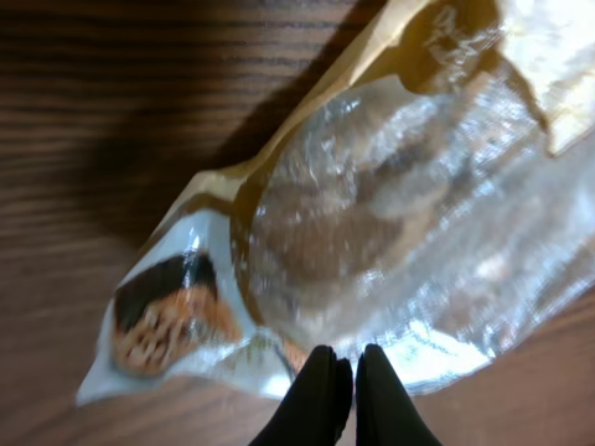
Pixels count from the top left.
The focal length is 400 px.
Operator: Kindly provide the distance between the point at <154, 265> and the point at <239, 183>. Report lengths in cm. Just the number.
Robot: 3.3
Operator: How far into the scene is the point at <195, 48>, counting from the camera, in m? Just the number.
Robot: 0.099
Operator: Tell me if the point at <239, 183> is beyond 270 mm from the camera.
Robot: no
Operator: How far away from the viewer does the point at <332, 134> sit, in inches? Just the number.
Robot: 4.5
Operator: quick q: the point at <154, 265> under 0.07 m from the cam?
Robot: no
